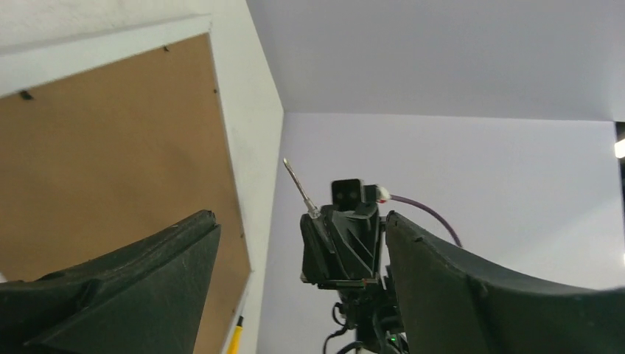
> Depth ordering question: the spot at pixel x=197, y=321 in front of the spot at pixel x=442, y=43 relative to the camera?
yes
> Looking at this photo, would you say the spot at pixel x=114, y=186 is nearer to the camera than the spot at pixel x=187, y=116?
yes
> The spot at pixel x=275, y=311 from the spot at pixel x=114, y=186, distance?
I get 64.3 cm.
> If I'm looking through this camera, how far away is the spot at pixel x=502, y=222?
Approximately 81.1 cm.
